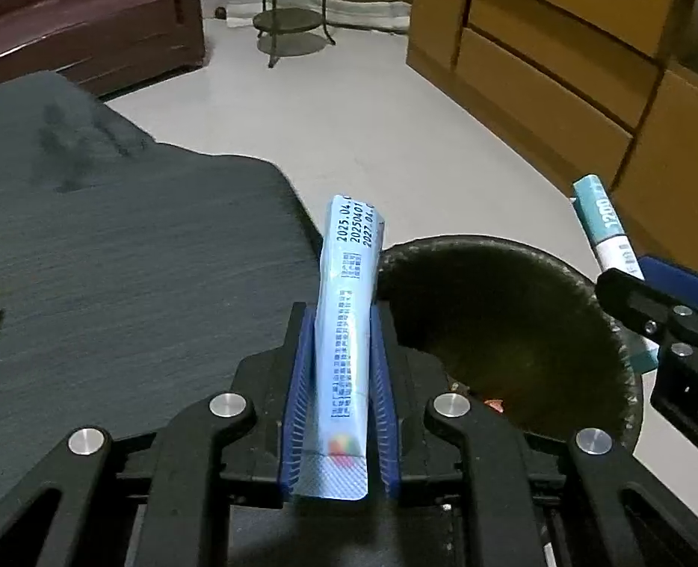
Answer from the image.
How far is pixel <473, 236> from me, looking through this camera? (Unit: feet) 1.2 ft
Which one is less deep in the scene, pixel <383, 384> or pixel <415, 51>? Pixel <383, 384>
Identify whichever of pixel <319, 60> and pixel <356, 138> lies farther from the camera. Pixel <319, 60>
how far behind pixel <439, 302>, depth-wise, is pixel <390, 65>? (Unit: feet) 4.1 ft
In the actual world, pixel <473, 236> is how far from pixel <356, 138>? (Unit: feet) 3.3 ft
